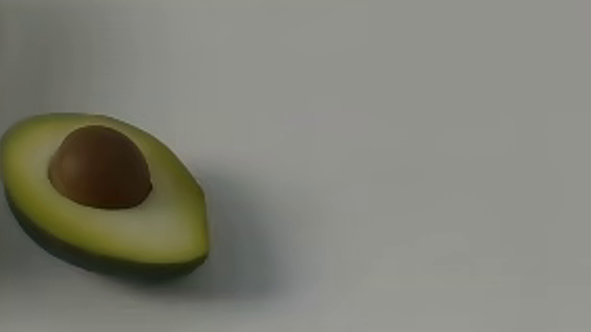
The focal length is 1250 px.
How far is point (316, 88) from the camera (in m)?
0.56
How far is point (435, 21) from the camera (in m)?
0.58
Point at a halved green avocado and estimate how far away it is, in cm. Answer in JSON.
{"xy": [132, 222], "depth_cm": 46.6}
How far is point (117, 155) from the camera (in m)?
0.47
